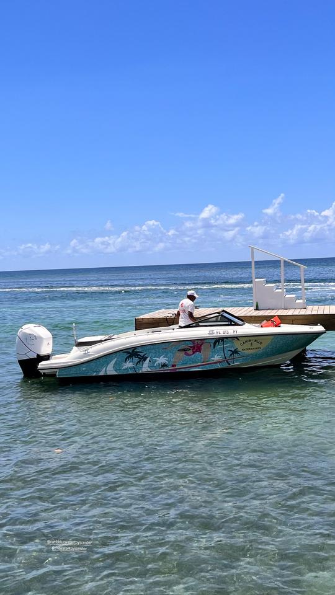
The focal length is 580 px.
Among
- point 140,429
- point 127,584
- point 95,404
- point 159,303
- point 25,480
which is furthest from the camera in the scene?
point 159,303

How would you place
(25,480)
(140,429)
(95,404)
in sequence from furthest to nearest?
(95,404)
(140,429)
(25,480)

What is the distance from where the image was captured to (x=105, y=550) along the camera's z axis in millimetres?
5516

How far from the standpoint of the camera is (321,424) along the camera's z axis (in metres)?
9.09

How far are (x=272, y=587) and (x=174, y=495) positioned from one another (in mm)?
1967

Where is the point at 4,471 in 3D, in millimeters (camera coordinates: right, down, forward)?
(-2158, 2298, 7594)

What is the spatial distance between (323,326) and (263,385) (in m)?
2.77

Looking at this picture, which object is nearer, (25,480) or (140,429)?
(25,480)

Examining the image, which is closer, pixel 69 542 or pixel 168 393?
pixel 69 542

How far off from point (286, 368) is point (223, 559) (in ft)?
29.6

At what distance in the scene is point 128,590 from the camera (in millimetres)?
4902

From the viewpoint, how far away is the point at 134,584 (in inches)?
197

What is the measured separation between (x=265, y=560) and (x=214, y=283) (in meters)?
72.1

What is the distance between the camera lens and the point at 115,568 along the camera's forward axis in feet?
17.1

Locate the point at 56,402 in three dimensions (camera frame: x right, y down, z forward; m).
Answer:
(-2.22, 2.10, 11.46)

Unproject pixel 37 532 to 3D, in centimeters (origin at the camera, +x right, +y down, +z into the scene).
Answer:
(-134, 241, 591)

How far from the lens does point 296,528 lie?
571 centimetres

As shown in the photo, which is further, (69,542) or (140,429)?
(140,429)

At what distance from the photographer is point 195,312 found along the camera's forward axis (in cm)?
1523

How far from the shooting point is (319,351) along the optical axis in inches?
663

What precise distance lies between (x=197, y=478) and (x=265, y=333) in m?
5.99

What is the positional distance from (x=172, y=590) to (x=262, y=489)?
206 cm

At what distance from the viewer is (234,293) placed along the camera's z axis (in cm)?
5197
